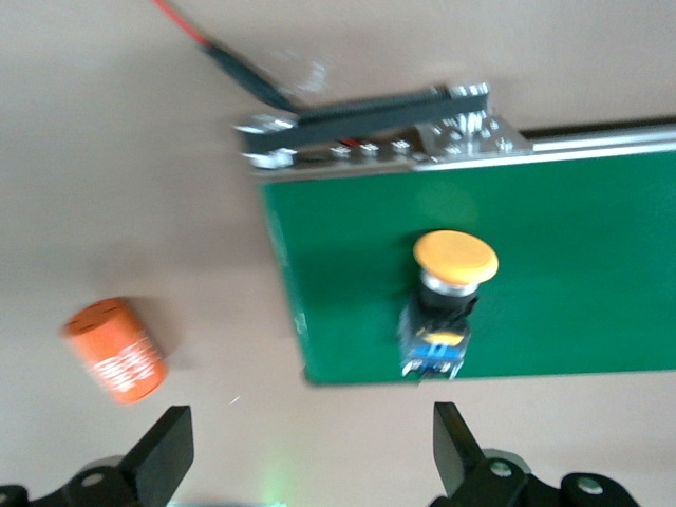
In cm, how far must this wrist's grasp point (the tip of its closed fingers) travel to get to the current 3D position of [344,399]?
24.6

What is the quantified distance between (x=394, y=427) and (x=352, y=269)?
0.259 meters

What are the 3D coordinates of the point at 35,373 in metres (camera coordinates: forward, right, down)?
(0.398, -0.300, 0.113)

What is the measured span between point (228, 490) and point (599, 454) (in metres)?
0.429

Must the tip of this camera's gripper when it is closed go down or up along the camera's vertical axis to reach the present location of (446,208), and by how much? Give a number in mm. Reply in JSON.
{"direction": "up", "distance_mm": 87}

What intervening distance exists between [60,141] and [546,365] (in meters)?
0.346

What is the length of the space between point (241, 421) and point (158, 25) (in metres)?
0.362

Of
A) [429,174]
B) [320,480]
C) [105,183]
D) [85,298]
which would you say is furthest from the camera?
[320,480]

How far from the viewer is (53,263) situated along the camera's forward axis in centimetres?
32.3

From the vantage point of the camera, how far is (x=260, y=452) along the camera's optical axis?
0.456m

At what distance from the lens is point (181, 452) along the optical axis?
0.457ft

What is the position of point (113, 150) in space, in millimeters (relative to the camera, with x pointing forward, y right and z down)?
(267, -150, -71)

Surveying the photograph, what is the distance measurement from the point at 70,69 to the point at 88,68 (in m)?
0.011

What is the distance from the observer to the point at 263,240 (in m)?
0.302

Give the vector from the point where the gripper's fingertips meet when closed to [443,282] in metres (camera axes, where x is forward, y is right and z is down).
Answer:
(0.041, 0.061, -0.050)

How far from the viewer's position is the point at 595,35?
0.218 meters

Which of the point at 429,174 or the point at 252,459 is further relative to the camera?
the point at 252,459

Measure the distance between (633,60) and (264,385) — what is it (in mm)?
369

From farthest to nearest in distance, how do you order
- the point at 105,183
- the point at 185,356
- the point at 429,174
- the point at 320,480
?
1. the point at 320,480
2. the point at 185,356
3. the point at 105,183
4. the point at 429,174

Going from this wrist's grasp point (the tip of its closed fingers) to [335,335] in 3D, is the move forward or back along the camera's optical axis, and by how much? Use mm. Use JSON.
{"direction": "forward", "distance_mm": 92}

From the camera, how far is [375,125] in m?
0.197

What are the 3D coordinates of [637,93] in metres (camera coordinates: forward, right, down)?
(0.233, 0.170, -0.095)

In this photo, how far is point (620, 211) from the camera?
0.198 metres

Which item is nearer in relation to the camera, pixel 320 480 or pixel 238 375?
pixel 238 375

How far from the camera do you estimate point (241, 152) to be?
0.264 metres

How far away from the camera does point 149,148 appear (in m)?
0.266
